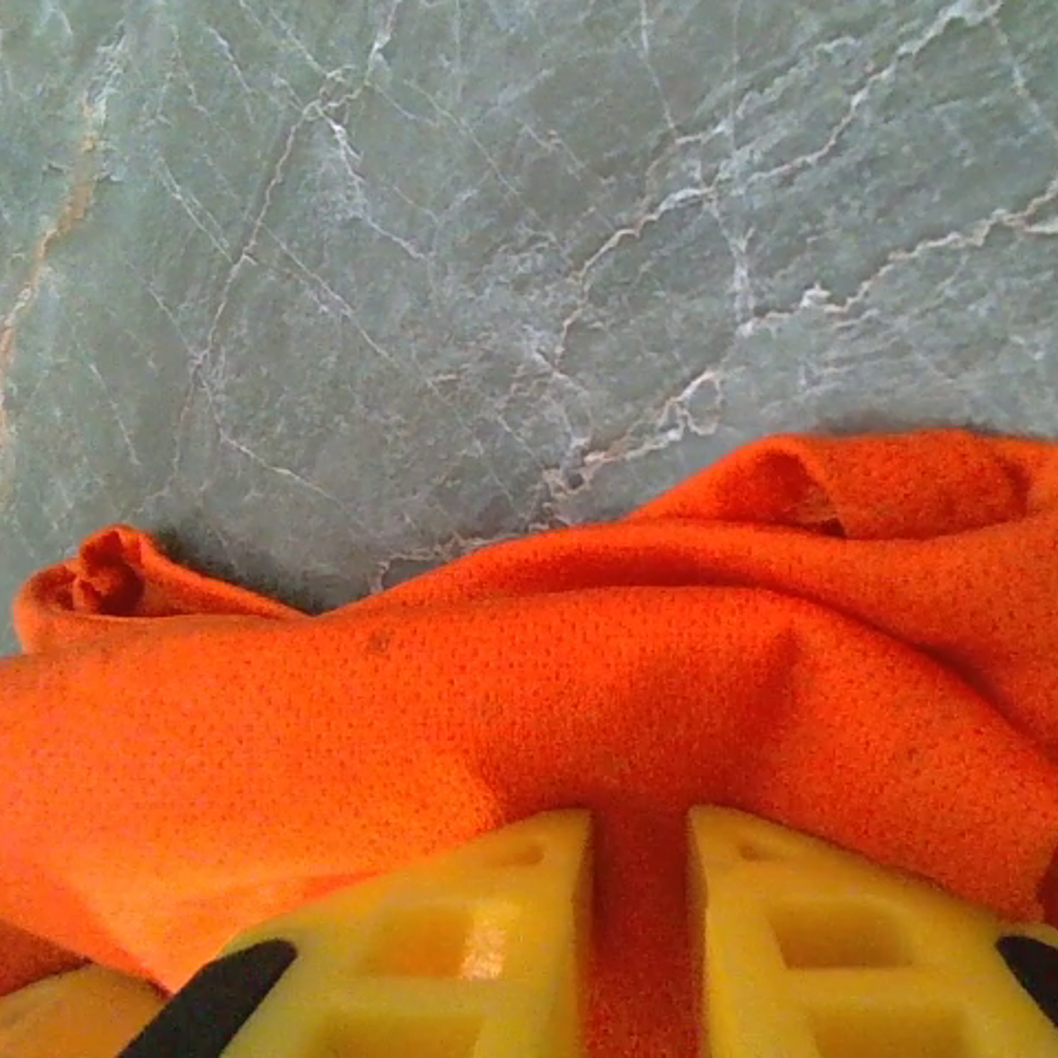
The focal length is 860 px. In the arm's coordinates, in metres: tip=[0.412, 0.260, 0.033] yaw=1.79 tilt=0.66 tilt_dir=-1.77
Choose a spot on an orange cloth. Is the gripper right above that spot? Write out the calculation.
Orange cloth: pixel (882, 644)
Spot straight below the gripper: (643, 845)
Gap right in the picture ≈ 0.025 m
Gap up in the picture ≈ 0.027 m
Picture right, in the arm's axes = (cos(yaw), sin(yaw)) = (cos(1.79), sin(1.79)) = (-0.217, 0.976)
Picture up, in the arm's axes = (-sin(yaw), cos(yaw)) = (-0.976, -0.217)
Move = gap right × picture right + gap up × picture up = 0.025 × (-0.217, 0.976) + 0.027 × (-0.976, -0.217) = (-0.032, 0.019) m
Target = tip + move = (0.412, 0.260) + (-0.032, 0.019) = (0.380, 0.279) m
Length of the move = √((-0.032)² + 0.019²) = 0.037 m
Lined up (within 0.02 m)? 0.037 ≥ 0.02, so no
